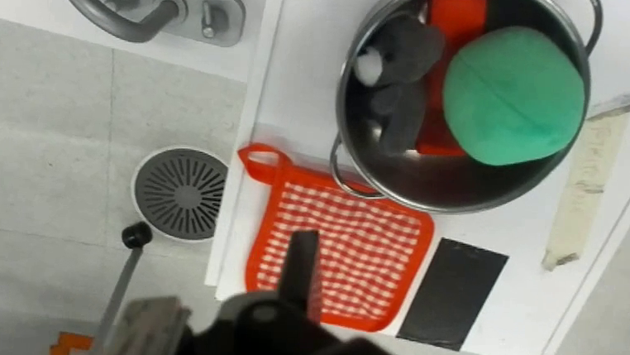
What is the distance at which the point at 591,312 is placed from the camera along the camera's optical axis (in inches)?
56.25

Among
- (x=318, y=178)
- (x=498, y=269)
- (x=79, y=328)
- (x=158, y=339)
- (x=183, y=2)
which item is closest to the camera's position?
(x=158, y=339)

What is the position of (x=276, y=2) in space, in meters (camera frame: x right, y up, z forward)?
(-0.019, 0.092, 0.323)

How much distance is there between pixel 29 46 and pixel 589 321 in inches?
54.58

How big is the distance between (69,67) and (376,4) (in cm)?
107.0

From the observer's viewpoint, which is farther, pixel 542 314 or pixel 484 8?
pixel 542 314

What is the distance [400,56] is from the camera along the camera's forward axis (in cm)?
29.3

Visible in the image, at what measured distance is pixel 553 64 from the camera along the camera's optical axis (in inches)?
10.37

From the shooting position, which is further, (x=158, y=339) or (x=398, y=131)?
(x=398, y=131)

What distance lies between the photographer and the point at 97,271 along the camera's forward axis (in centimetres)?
146.9

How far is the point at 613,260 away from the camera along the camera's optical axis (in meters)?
1.356

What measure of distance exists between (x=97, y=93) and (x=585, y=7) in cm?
111.8

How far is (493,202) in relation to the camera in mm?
305

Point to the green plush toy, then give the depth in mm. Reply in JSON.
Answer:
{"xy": [514, 96], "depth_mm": 260}

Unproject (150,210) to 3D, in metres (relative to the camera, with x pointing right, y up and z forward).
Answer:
(-0.345, -0.071, 1.332)

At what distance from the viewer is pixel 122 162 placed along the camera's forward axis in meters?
1.332

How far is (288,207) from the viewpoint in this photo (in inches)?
14.54

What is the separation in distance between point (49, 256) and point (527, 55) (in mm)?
1410
